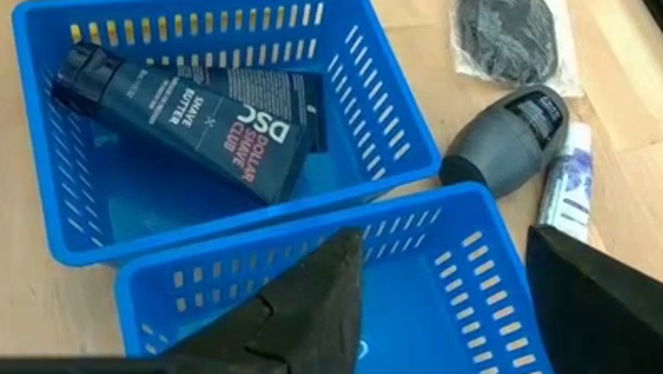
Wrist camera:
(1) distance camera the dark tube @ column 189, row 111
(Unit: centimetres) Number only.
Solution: 22.8
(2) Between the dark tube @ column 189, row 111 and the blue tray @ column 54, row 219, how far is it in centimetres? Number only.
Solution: 6.5
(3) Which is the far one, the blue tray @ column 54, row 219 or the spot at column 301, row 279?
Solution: blue tray @ column 54, row 219
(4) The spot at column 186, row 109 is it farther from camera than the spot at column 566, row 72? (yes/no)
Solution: No
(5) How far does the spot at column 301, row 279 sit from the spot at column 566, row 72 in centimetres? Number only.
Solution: 34.0
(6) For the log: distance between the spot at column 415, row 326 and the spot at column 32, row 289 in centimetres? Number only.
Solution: 16.4
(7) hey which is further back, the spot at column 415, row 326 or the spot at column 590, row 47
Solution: spot at column 590, row 47
